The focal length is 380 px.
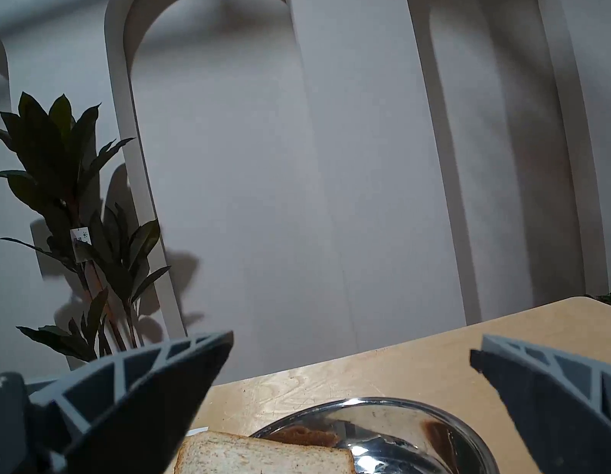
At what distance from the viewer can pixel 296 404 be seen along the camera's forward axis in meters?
0.393

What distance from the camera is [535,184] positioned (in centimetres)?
174.5

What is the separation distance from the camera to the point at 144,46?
1.698m

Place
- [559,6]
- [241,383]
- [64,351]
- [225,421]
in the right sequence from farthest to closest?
[559,6] → [64,351] → [241,383] → [225,421]

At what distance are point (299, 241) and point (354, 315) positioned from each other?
0.425 m

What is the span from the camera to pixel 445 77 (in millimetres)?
1711

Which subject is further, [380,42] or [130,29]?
[130,29]

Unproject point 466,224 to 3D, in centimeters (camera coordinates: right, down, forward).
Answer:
(79.1, -6.1, 176.5)

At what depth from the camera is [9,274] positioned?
176.2 cm

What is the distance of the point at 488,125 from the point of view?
1.728 m

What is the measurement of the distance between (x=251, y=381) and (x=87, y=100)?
1.543 metres

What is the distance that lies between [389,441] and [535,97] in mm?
2016

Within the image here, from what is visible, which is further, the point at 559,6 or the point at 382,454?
the point at 559,6

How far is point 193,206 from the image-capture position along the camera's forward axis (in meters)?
1.761

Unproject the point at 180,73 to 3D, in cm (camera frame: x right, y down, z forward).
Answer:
(-58.4, -74.6, 170.8)

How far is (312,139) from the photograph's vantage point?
172.7cm

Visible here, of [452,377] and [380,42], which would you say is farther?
[380,42]

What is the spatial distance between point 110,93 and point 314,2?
3.045 ft

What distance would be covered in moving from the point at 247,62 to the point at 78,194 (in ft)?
2.995

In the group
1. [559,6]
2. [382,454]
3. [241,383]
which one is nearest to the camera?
[382,454]

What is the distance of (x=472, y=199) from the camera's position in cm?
175.6

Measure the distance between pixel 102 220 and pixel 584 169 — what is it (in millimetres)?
2220

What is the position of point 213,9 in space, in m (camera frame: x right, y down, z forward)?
(-0.448, -1.055, 1.681)
